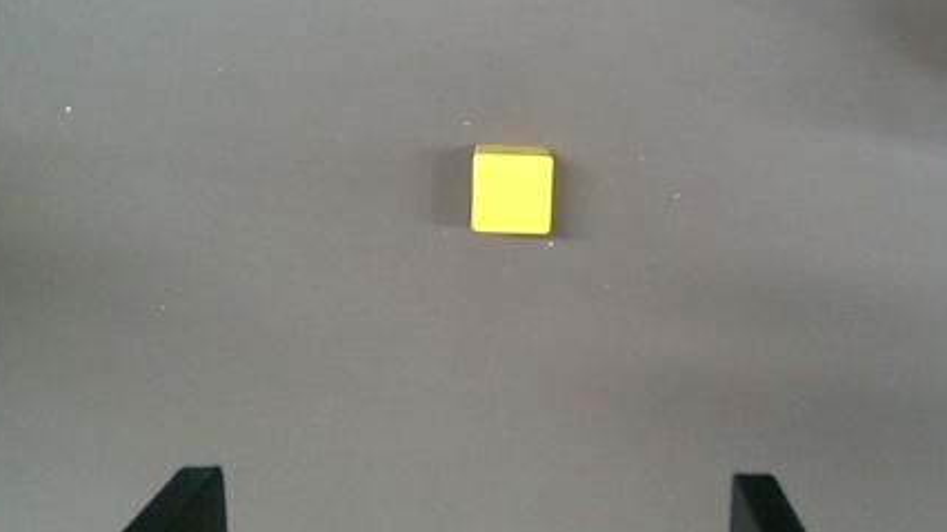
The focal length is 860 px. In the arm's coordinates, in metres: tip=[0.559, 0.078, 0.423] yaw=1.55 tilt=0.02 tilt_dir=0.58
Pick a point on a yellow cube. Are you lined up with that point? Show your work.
Yellow cube: pixel (510, 172)
Going straight down, the gripper lands at: (512, 196)
Offset right in the picture ≈ -0.002 m
Offset up in the picture ≈ 0.015 m
Picture right, in the arm's axes = (cos(yaw), sin(yaw)) = (cos(1.55), sin(1.55)) = (0.021, 1.000)
Picture up, in the arm's axes = (-sin(yaw), cos(yaw)) = (-1.000, 0.021)
Move = offset right × picture right + offset up × picture up = -0.002 × (0.021, 1.000) + 0.015 × (-1.000, 0.021) = (-0.015, -0.002) m
New position = tip + move = (0.559, 0.078) + (-0.015, -0.002) = (0.544, 0.076) m
Distance to move = √((-0.015)² + (-0.002)²) = 0.015 m
Lined up (within 0.02 m)? 0.015 < 0.02, so yes
